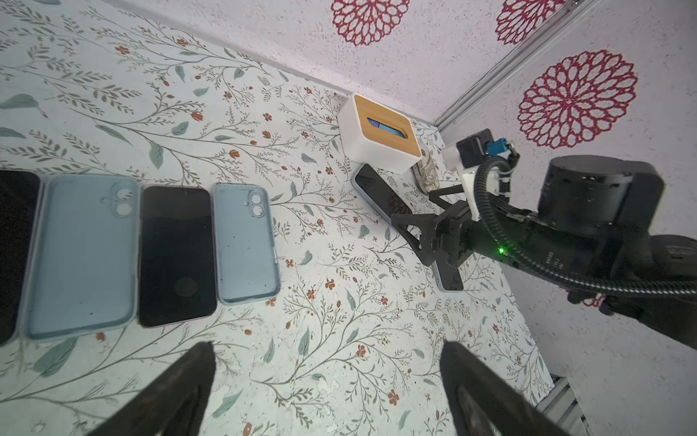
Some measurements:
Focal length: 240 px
Along the gripper's pointing direction, the pale blue-grey phone case at pixel x=245, y=253 lies ahead of the fingertips by 198 mm.
From the hand's current position, the pale blue-grey phone case at pixel x=245, y=253 is to the left.
